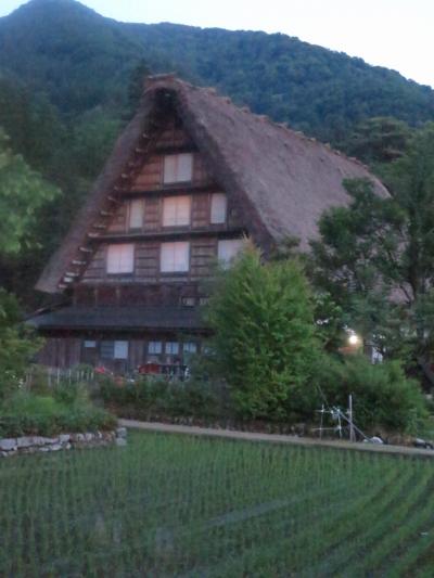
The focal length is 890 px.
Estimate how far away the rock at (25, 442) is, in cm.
1299.2
